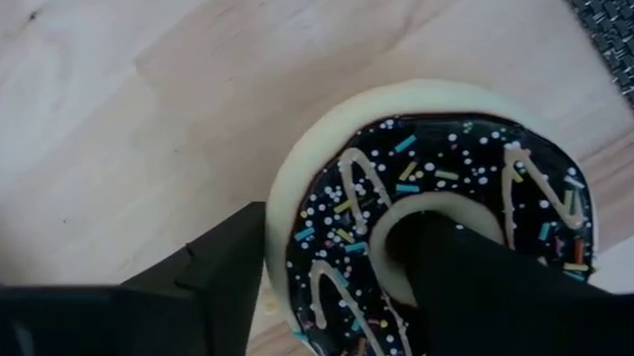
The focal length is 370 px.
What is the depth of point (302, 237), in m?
0.087
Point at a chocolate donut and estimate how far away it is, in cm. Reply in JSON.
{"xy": [427, 146], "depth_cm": 8.0}
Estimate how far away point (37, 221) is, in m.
0.105
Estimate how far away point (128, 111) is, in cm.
9.9
